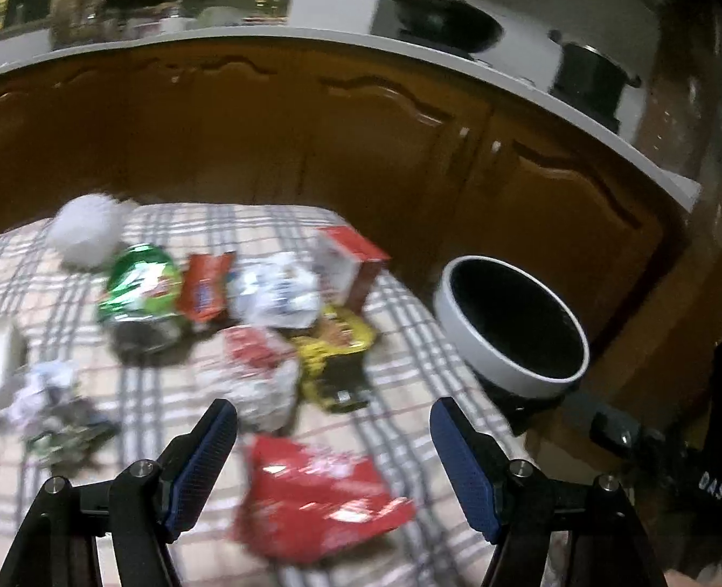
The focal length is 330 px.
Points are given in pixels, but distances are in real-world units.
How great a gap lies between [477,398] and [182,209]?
389mm

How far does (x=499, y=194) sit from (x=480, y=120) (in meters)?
0.159

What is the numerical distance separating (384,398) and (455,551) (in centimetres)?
12.3

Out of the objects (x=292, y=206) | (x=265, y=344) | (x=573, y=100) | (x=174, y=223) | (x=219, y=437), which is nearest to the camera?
(x=219, y=437)

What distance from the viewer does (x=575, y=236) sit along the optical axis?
1.942 ft

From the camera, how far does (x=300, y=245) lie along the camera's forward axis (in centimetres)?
35.8

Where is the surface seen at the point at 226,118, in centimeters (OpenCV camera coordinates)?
(-37.9, -52.1, 82.0)

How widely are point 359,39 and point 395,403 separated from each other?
2.306 ft

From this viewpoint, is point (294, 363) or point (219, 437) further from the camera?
point (294, 363)

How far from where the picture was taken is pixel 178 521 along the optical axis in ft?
0.178

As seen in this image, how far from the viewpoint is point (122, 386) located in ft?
0.581

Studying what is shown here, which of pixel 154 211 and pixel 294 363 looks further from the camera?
pixel 154 211

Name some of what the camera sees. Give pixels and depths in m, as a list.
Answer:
- bin [511, 332]: 0.441 m
- red wrapper [317, 499]: 0.120 m

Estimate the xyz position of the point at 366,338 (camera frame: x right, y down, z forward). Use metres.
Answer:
(0.004, 0.030, 0.217)

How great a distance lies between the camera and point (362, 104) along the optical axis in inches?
25.88

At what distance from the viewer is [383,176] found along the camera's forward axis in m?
0.723

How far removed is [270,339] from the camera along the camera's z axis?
195 millimetres

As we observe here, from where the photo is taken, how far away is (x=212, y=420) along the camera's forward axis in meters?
0.090
